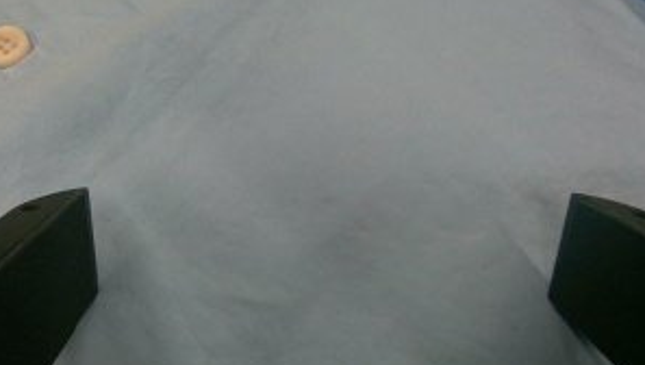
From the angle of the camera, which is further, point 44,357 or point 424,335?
point 424,335

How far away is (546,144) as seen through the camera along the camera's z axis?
0.113 meters

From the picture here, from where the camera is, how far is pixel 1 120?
0.102 metres

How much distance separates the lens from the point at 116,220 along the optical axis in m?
0.095

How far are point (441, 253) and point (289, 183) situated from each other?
1.35 inches

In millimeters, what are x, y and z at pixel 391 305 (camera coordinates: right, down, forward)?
(13, 24, 94)

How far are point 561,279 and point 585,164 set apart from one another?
0.038m

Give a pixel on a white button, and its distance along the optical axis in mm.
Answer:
(5, 46), 111 mm

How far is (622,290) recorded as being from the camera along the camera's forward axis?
0.072 meters

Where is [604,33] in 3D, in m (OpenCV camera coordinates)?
(0.073, -0.039, 0.129)

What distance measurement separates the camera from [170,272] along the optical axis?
92 millimetres

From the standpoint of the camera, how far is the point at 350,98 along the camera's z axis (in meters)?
0.114

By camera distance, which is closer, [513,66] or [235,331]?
[235,331]

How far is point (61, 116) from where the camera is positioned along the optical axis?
10.4 centimetres

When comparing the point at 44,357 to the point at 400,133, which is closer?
the point at 44,357

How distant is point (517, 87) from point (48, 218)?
106 millimetres

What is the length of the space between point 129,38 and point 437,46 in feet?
0.260

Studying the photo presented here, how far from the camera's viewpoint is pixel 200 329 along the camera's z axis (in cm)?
8.8
